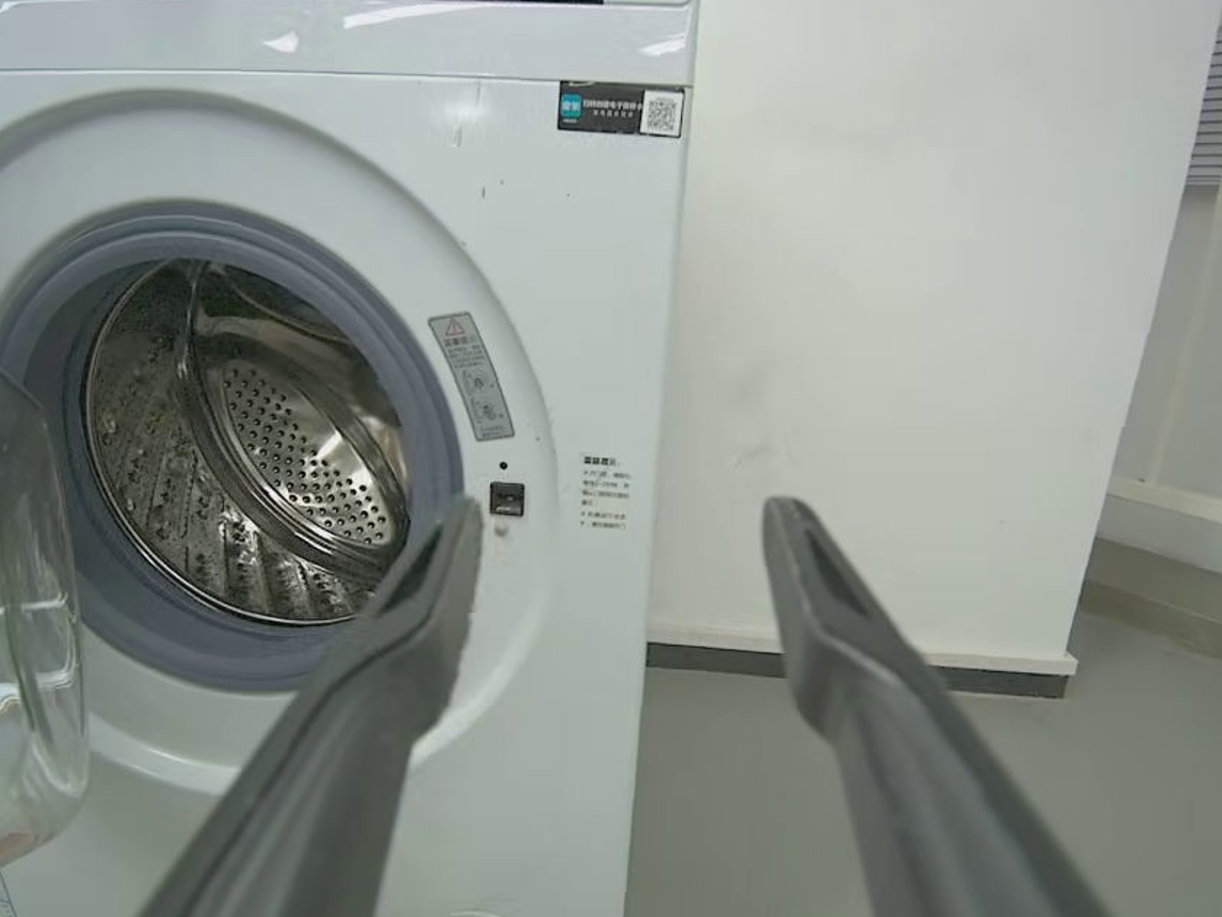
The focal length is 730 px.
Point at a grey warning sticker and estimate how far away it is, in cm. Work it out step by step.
Position in the image: (474, 377)
Opposite edges: (449, 316), (499, 438)
Size in pixels = sqrt((499 - 449)^2 + (438 - 316)^2) = 132 px
Actual size ≈ 8.2 cm
Distance from the camera = focal length * actual size / size in pixels = 730 * 8.2 / 132 = 45.3 cm
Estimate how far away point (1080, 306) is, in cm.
93.4
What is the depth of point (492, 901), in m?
0.565
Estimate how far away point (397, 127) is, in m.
0.403
